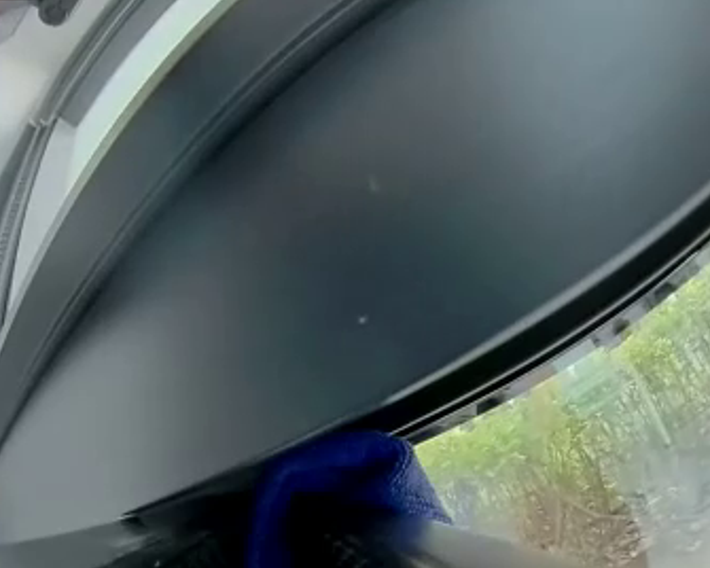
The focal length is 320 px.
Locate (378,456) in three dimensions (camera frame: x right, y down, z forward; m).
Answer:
(0.009, 0.052, 0.090)

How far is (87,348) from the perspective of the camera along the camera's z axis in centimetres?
8.8

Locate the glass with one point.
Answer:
[708, 412]

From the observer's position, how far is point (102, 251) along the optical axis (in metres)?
0.084

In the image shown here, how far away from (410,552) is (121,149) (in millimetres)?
127

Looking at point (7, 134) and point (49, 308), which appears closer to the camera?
point (49, 308)

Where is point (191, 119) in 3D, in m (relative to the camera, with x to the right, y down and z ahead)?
(-0.040, -0.045, 0.074)

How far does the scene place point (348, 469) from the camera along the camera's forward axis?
0.288 ft

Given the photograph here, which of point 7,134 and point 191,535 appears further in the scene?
point 7,134

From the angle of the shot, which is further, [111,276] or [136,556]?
[111,276]

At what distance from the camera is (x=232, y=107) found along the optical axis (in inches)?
2.97

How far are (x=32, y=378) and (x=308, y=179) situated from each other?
0.157 meters

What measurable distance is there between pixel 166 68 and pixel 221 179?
3.3 cm

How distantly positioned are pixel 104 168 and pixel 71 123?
801 millimetres

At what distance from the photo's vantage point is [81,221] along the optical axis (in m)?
0.078

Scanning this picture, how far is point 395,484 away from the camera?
0.285 ft

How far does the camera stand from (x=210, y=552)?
6.0 cm

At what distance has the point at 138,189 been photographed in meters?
0.079
